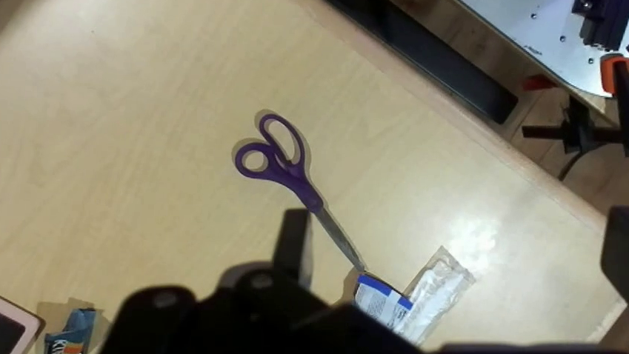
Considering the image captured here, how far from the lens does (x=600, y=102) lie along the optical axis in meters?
0.57

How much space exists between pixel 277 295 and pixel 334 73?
0.48 m

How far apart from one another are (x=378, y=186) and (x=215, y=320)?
486 mm

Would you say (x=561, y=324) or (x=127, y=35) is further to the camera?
(x=561, y=324)

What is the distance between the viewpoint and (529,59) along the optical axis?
1.873 feet

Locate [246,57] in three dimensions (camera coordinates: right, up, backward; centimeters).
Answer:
(-6.9, 12.3, -56.7)

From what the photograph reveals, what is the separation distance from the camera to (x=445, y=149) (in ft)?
1.92

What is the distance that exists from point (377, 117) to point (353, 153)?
0.05m

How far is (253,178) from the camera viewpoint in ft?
1.91

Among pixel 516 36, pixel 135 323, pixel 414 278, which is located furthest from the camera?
pixel 414 278

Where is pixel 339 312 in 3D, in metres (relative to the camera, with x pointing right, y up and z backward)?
(0.005, -0.024, -0.096)

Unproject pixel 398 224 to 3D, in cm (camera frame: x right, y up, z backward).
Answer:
(9.4, -5.3, -59.6)

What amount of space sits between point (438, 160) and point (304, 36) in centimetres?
19.4

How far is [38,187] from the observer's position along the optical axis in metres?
0.58

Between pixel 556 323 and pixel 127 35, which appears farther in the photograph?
pixel 556 323

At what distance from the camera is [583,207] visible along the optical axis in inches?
23.56

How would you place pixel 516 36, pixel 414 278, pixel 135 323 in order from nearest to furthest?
pixel 135 323 < pixel 516 36 < pixel 414 278

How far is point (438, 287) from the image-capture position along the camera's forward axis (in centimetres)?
59.8

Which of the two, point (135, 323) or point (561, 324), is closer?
point (135, 323)

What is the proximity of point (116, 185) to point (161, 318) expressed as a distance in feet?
1.67

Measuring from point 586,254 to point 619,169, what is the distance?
104.7 cm

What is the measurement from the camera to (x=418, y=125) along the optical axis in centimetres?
58.2

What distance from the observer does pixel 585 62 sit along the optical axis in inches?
21.92
